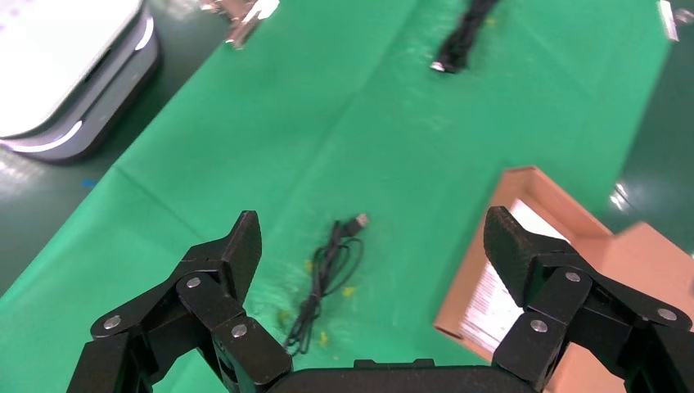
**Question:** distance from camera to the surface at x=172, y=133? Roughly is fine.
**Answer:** Approximately 35 centimeters

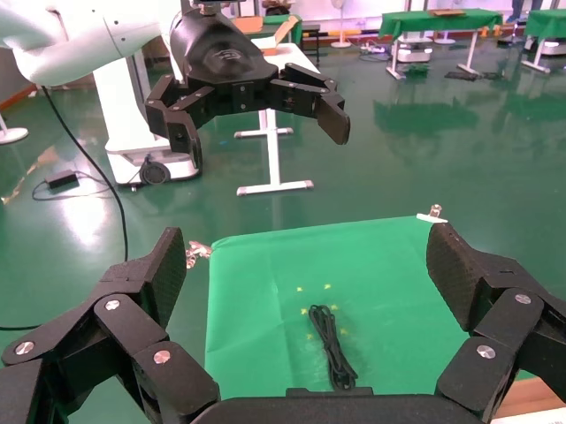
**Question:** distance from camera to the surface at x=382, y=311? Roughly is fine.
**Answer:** Approximately 75 centimeters

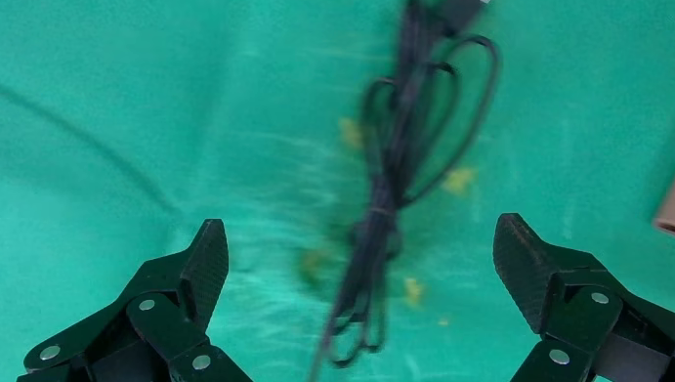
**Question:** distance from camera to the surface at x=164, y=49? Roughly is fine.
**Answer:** Approximately 15 centimeters

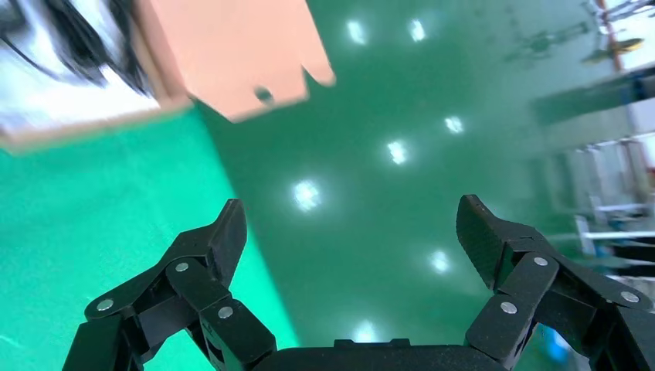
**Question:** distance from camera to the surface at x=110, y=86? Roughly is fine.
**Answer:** Approximately 39 centimeters

